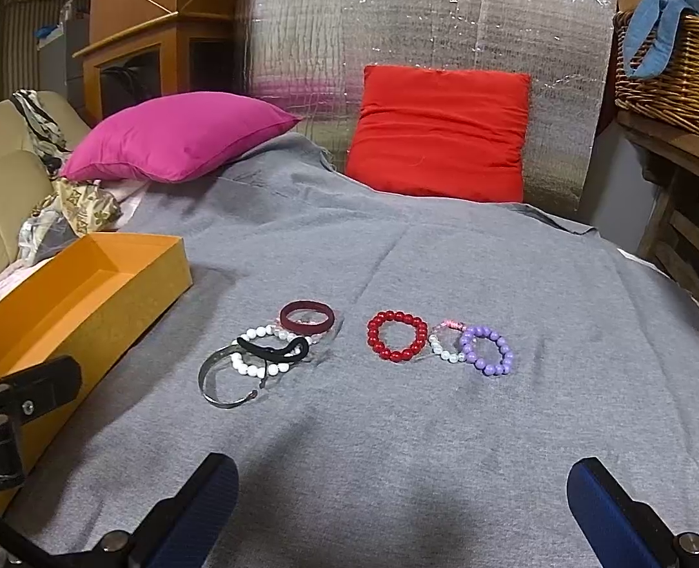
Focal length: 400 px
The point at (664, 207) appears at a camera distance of 81 cm.
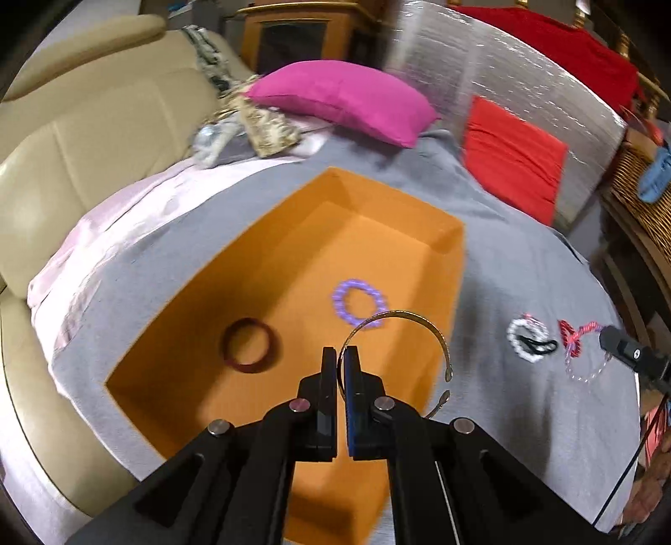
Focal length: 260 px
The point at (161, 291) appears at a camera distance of 24 cm.
